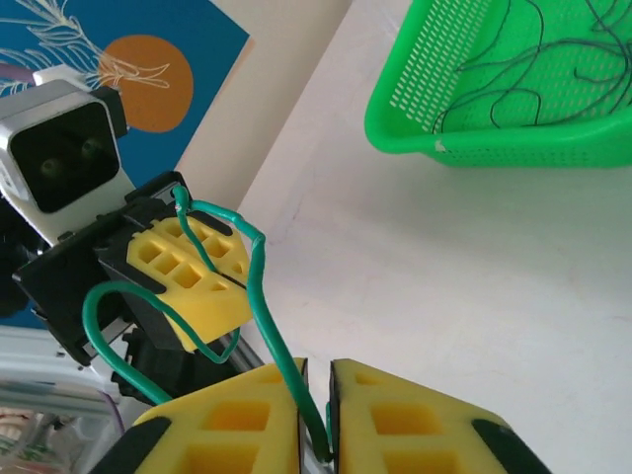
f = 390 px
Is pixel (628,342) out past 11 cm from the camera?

Yep.

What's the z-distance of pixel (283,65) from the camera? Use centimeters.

79.7

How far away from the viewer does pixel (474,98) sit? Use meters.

0.416

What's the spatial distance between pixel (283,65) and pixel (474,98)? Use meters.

0.492

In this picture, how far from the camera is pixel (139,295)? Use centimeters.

15.9

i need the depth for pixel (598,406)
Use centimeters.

24.7

